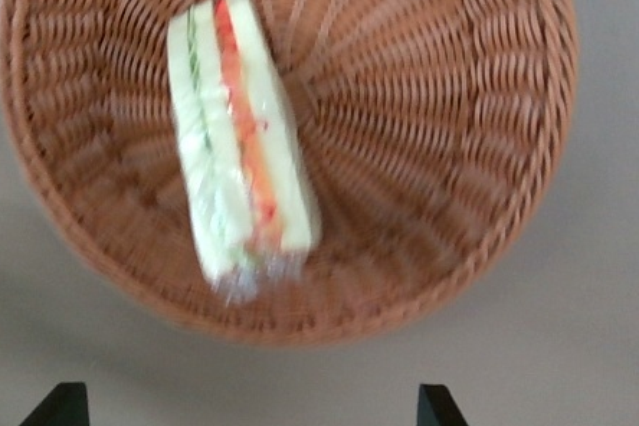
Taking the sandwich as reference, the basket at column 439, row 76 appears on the right side in the photo.
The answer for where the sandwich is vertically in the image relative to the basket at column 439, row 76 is down.
